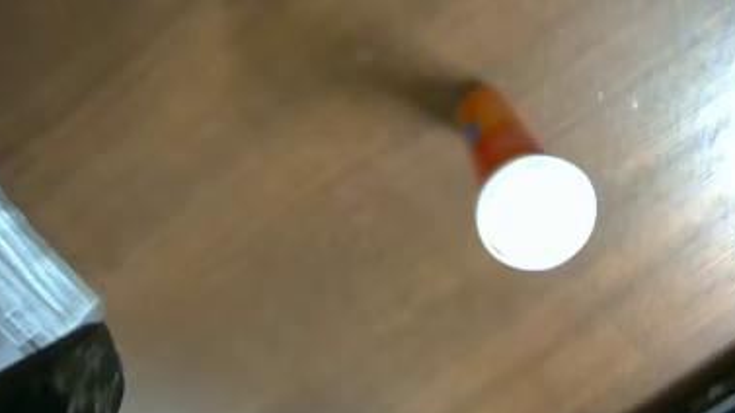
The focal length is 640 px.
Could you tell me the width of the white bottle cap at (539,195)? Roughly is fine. 3 centimetres
